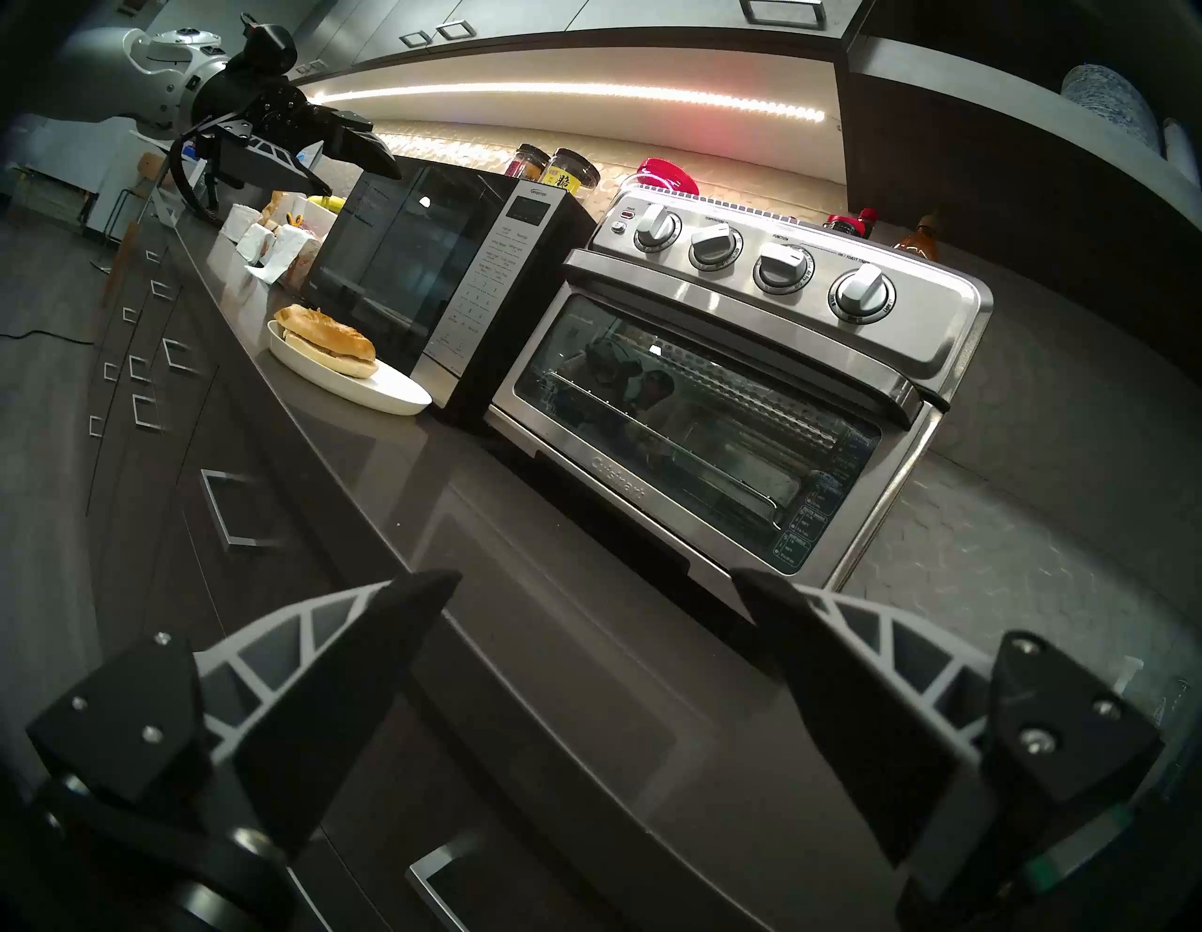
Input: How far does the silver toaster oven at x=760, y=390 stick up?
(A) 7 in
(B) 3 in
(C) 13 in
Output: C
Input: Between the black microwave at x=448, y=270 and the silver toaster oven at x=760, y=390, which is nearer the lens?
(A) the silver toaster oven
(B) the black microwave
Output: A
